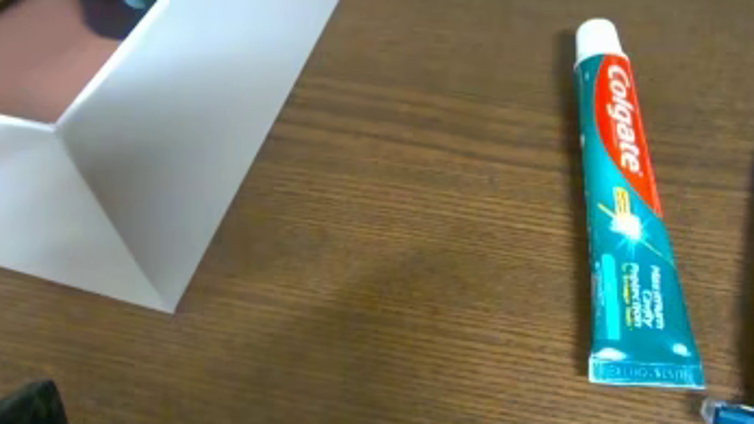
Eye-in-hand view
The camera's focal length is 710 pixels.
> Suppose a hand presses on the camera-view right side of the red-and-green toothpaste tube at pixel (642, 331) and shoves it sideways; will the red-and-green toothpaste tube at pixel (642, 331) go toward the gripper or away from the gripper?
toward the gripper
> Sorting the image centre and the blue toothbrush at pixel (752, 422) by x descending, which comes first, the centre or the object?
the object
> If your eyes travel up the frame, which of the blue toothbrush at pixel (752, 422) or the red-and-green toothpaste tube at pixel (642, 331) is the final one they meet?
the red-and-green toothpaste tube
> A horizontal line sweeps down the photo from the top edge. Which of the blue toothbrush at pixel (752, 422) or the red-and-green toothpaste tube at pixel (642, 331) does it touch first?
the red-and-green toothpaste tube
